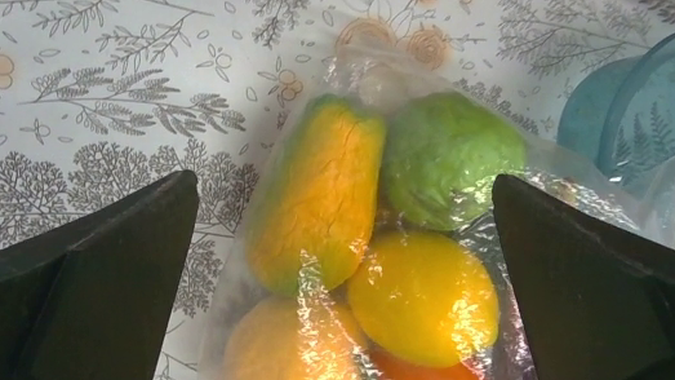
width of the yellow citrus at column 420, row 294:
0.076 m
